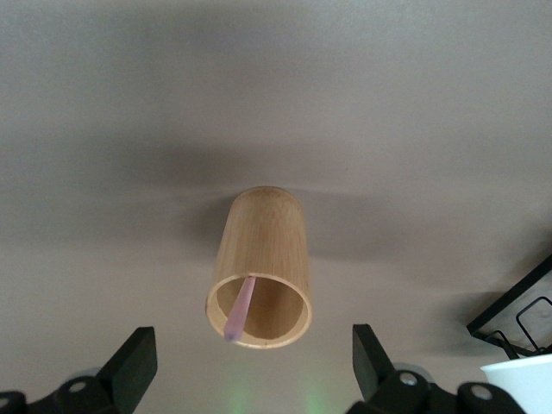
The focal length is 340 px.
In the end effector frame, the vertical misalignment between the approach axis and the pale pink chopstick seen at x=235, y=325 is 0.4 cm up.
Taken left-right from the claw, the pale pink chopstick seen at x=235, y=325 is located 1.0 cm left.
